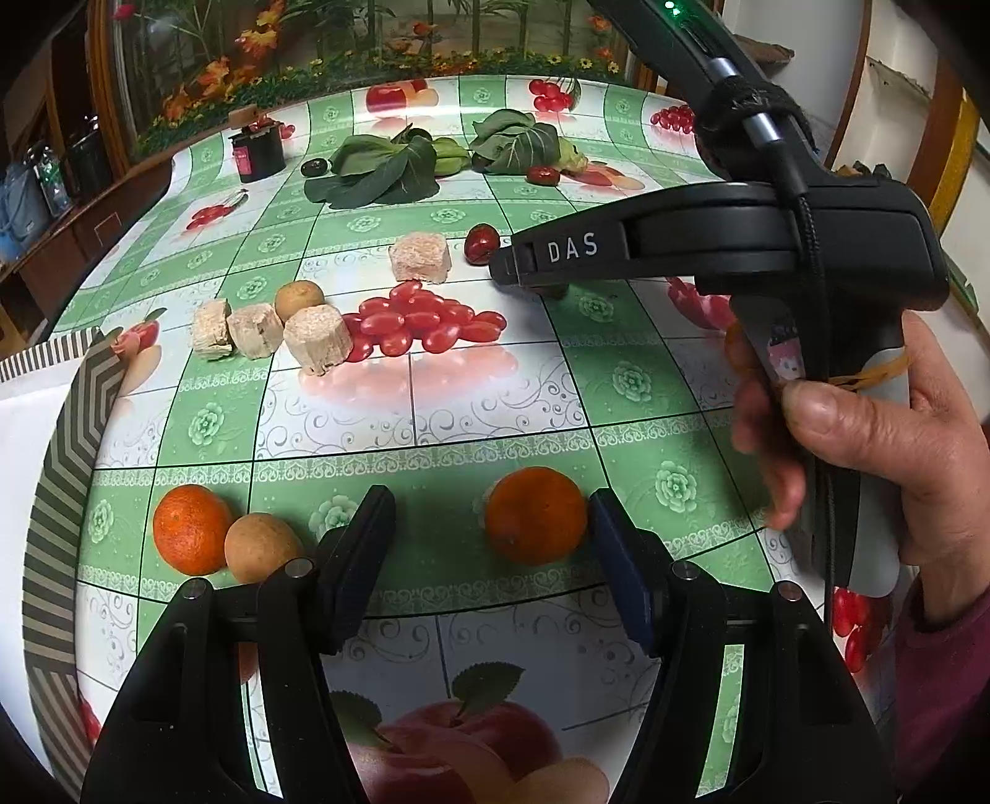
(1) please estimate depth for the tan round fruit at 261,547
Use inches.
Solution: approx. 3.6 in
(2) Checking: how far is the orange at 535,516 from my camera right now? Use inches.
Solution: approx. 4.1 in
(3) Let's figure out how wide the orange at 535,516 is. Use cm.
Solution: approx. 3.1 cm
